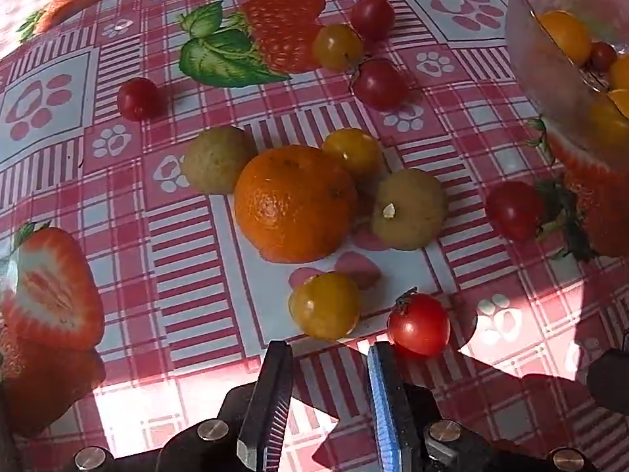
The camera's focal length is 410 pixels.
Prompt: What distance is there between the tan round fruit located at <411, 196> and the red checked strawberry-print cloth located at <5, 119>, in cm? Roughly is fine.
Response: 22

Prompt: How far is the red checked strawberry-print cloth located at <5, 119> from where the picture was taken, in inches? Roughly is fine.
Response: 7

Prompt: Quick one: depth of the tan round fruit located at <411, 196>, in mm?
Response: 129

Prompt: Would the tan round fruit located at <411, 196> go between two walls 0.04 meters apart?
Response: yes

